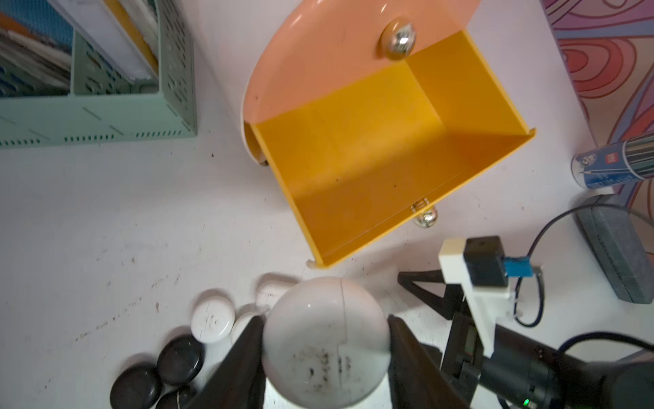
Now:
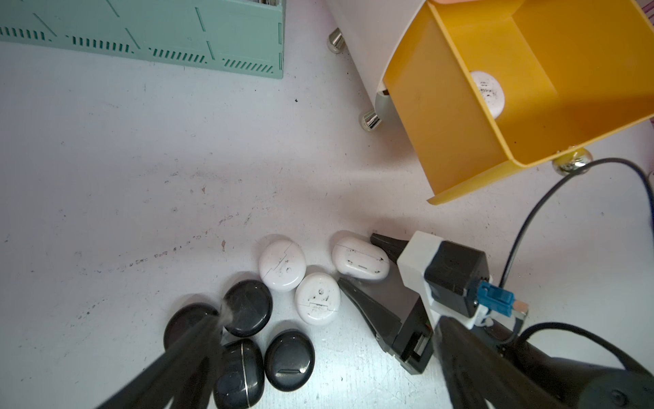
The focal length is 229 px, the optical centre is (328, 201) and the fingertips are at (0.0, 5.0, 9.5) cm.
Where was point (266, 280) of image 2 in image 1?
[196, 334]
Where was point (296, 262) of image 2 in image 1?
[222, 314]
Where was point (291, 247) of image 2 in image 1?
[216, 301]
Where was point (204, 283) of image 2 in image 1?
[144, 343]
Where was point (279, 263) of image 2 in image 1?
[207, 318]
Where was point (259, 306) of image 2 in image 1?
[189, 357]
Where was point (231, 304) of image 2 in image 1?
[165, 360]
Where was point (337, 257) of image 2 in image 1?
[258, 302]
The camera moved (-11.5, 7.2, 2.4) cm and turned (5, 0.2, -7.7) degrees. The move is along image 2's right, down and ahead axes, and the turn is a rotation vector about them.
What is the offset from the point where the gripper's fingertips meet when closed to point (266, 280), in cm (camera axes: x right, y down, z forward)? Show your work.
Match in image 1: (196, 334)
Lens distortion: small
Corrected for the turn = (196, 334) rotated by (-5, -0.2, 7.7) degrees = (169, 342)
Shift in x = 169 - 266 = -97 px
Pixels from centre = 169 - 328 = -159 px
Depth = (focal length * move right - pixels from centre * move ahead) / shift = (229 * (-11.5) - (-159) * 2.4) / (-97) = (-2633.5 - (-381.6)) / (-97) = -2251.9 / (-97) = 23.2 cm
Right of the camera ≈ -6.2 cm
Down from the camera ≈ 7.6 cm
From the fingertips = (right, down, depth) - fingertips = (-6.2, 7.6, 23.2) - (0.0, 5.0, 9.5) = (-6.2, 2.6, 13.7) cm
Between the fingers? no
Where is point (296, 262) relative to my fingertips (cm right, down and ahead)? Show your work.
Match in image 1: (222, 314)
Lens distortion: small
Corrected for the turn = (222, 314) rotated by (-5, -0.2, 7.7) degrees = (200, 324)
Shift in x = 200 - 296 = -96 px
Pixels from centre = 200 - 328 = -128 px
Depth = (focal length * move right - pixels from centre * move ahead) / shift = (229 * (-11.5) - (-128) * 2.4) / (-96) = (-2633.5 - (-307.2)) / (-96) = -2326.3 / (-96) = 24.2 cm
Right of the camera ≈ -3.3 cm
Down from the camera ≈ 6.1 cm
From the fingertips = (right, down, depth) - fingertips = (-3.3, 6.1, 24.2) - (0.0, 5.0, 9.5) = (-3.3, 1.1, 14.7) cm
Between the fingers? no
